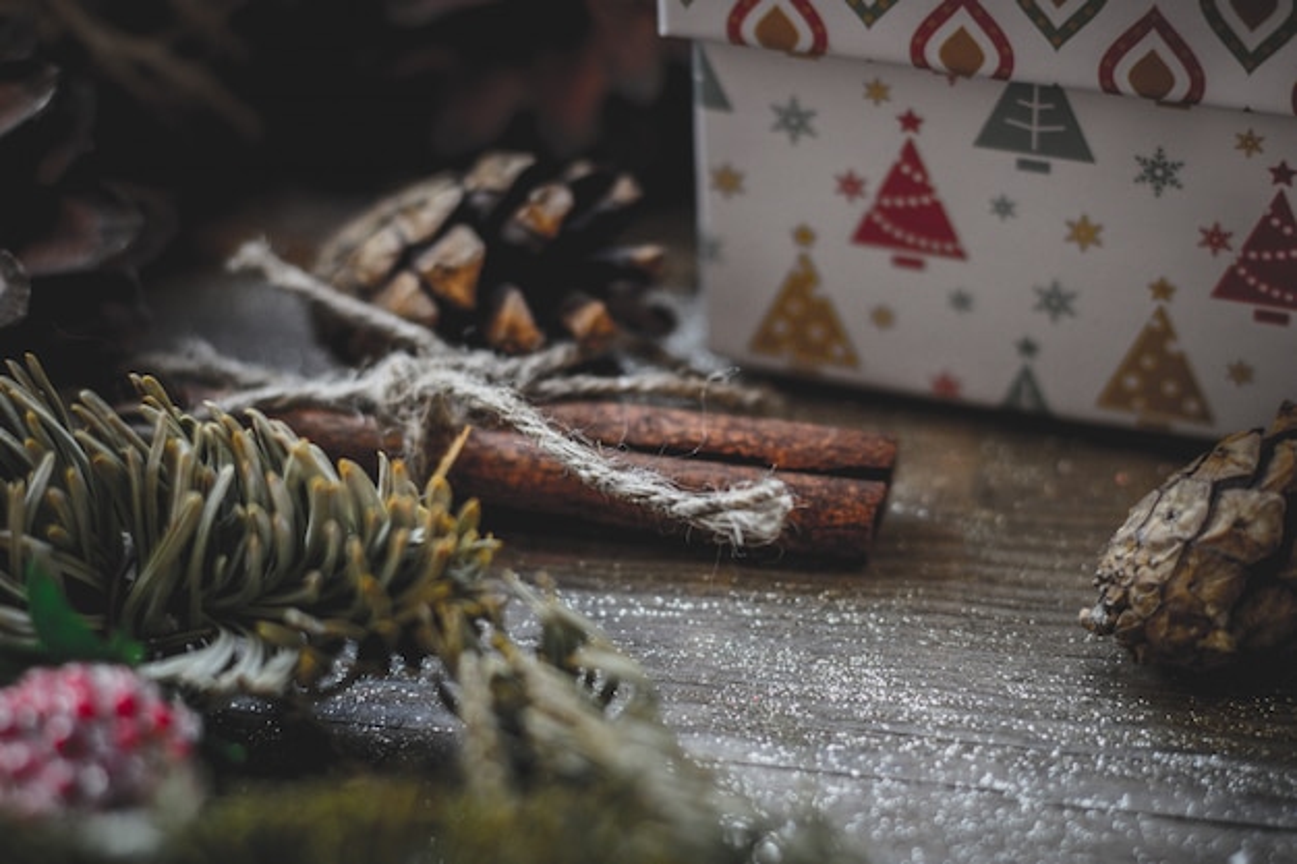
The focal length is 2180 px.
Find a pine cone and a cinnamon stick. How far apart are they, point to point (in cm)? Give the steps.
Pine cone: at (498, 257), depth ≈ 31.2 cm
Cinnamon stick: at (664, 448), depth ≈ 29.6 cm
Offset across the image ≈ 3.6 cm
Depth offset = 31.2 - 29.6 = 1.6 cm
Distance = √(offset across the image² + depth offset²) = √(3.6² + 1.6²) = 3.9 cm
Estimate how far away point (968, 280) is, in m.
0.305
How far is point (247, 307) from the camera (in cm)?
34.4
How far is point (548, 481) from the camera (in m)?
0.292
